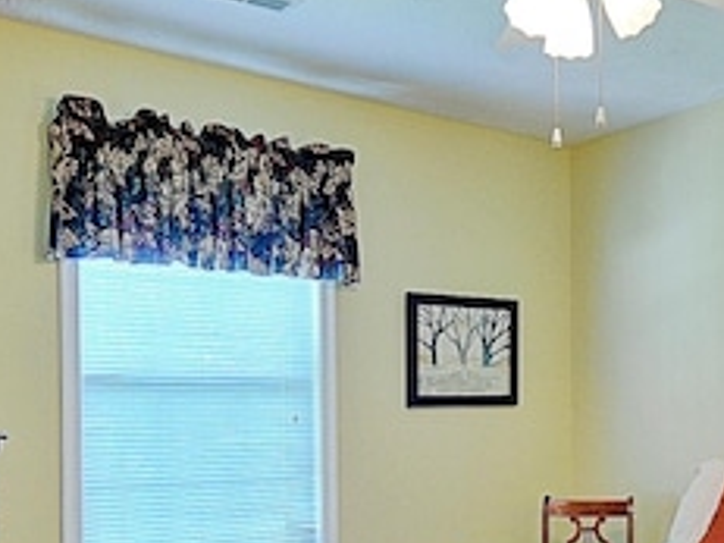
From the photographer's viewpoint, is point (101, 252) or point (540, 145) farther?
point (540, 145)

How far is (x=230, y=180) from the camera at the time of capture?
4.05 meters

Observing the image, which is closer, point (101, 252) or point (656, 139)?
point (101, 252)

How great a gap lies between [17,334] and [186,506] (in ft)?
2.88

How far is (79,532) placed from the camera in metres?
3.68

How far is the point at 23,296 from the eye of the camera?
3.69m

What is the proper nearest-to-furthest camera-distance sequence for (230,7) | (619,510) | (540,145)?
(230,7), (619,510), (540,145)

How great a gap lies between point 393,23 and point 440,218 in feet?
4.05

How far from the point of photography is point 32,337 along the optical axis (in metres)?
3.69

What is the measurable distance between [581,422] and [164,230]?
2.23m

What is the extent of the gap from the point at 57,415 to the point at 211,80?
1373 millimetres

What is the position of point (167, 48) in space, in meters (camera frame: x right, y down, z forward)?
(-0.68, -0.78, 3.99)

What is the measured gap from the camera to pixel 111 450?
3.82 meters

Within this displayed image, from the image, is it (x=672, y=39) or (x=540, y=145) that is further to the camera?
(x=540, y=145)

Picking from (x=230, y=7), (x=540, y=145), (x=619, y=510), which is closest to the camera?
(x=230, y=7)

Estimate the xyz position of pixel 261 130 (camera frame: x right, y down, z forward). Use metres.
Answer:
(-0.37, -0.53, 4.23)

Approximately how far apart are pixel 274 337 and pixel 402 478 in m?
0.84

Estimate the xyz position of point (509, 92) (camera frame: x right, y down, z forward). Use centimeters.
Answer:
(61, -72, 434)

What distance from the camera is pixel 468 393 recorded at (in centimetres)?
468

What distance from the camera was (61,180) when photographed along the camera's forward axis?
146 inches

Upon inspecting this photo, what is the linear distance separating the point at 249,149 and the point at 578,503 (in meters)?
1.93

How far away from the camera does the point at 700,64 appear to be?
12.8 feet

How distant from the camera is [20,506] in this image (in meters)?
3.59
